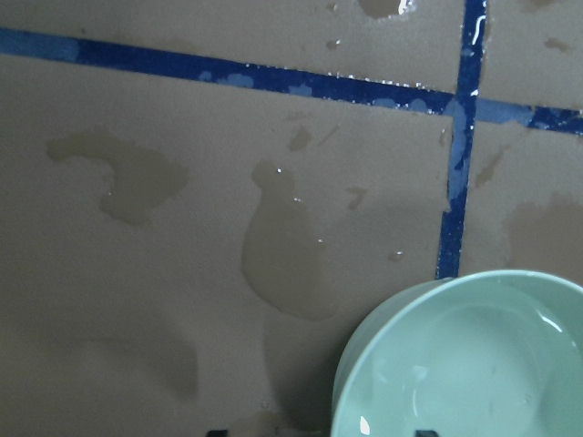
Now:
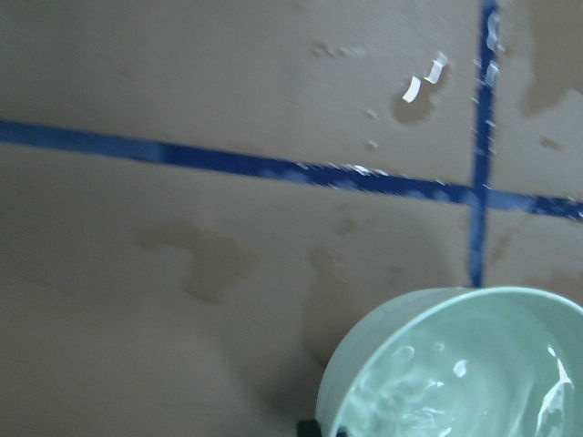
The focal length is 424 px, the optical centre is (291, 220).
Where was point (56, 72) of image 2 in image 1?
out of view
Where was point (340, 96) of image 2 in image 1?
out of view
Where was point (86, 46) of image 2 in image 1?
out of view
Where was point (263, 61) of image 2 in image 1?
out of view
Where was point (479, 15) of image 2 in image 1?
out of view
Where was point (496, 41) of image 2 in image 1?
out of view
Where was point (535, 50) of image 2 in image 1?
out of view
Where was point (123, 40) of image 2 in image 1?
out of view
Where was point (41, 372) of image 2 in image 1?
out of view
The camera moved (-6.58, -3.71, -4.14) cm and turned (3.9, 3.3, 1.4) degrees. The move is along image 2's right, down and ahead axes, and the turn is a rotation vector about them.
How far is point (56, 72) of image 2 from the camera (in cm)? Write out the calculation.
Same point in image 1: out of view, so can't triangulate
Depth by eye ≈ 19.0 cm
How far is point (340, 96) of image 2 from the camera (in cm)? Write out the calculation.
Same point in image 1: out of view, so can't triangulate
Depth by eye ≈ 21.3 cm
